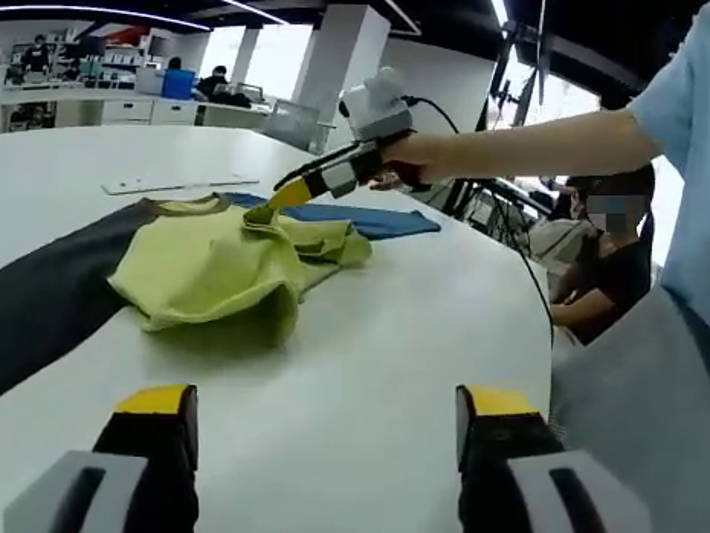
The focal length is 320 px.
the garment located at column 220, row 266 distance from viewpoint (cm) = 24
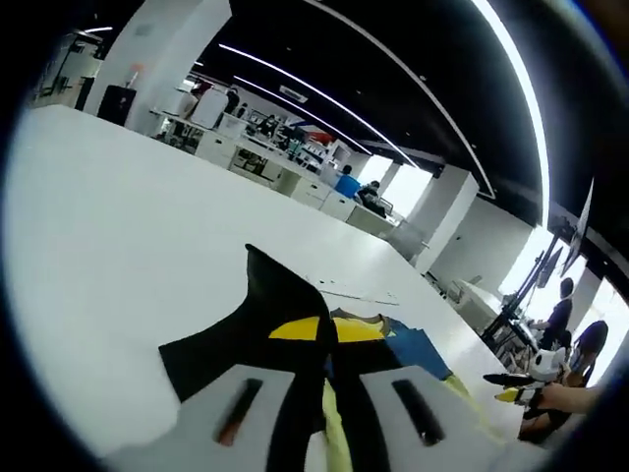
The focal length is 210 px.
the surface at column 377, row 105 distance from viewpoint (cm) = 368
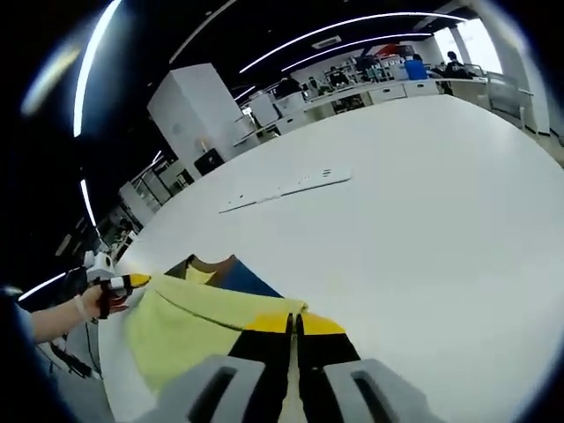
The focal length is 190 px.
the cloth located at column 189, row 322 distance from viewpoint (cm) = 16
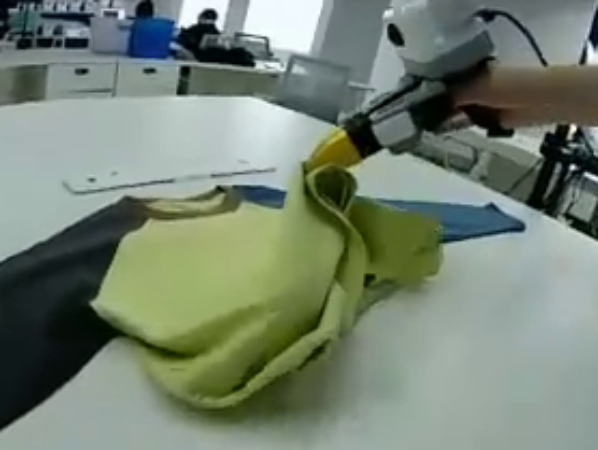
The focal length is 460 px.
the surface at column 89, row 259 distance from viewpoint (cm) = 32
